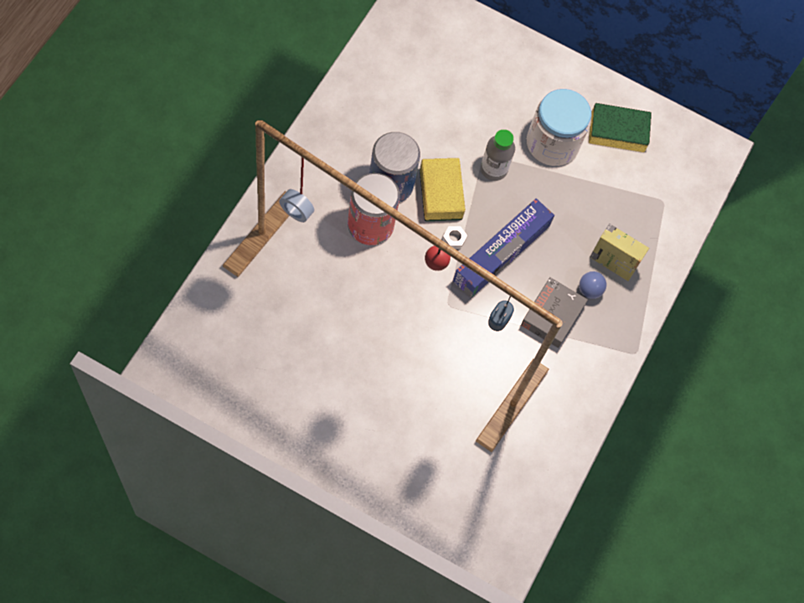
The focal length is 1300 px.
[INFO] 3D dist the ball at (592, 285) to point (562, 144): 0.8 ft
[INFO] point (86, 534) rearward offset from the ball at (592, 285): 1.7 ft
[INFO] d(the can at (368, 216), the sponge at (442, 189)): 0.5 ft
